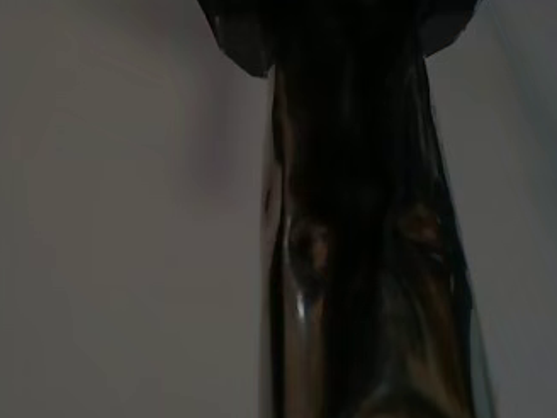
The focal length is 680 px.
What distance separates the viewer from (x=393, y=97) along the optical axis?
72 millimetres

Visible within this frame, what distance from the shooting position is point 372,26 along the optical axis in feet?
0.248

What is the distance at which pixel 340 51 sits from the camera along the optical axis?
0.244ft

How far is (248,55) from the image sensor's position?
8.7cm

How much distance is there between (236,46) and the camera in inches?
3.41
